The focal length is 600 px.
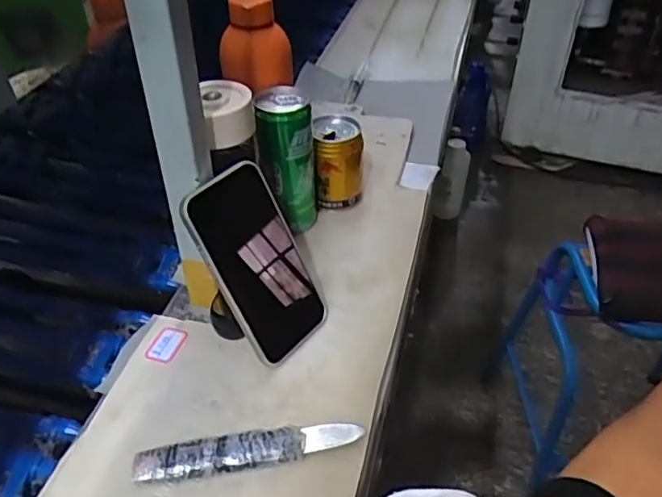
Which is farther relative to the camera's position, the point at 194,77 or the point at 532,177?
the point at 532,177

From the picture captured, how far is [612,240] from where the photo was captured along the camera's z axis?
3.103ft

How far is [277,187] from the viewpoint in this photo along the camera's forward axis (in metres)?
0.60

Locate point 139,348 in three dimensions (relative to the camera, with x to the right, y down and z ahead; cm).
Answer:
(-16.9, 8.8, 53.3)

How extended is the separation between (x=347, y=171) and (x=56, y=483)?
0.39 metres

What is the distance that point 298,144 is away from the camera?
0.58m

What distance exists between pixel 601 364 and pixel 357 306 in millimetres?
1066

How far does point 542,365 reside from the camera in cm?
137.9

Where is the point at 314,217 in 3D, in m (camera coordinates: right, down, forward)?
(-0.017, -0.034, 0.649)

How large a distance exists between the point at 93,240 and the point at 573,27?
1.59m

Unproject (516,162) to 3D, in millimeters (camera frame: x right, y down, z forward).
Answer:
(619, -286, 1997)

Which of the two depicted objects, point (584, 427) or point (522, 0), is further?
point (522, 0)

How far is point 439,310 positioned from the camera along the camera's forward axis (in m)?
1.51

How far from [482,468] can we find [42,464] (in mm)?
915

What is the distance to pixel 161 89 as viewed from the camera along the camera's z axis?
16.64 inches

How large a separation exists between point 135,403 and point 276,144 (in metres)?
0.26

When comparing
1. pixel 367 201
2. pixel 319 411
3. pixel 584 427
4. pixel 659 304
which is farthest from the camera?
pixel 584 427

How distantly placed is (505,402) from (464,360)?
0.13 metres

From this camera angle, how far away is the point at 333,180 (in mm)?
644

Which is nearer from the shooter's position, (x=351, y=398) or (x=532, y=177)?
(x=351, y=398)

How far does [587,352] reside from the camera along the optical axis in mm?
1415

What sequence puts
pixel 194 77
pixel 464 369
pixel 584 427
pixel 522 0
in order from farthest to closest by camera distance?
pixel 522 0 > pixel 464 369 > pixel 584 427 > pixel 194 77

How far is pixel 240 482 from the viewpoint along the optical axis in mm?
433
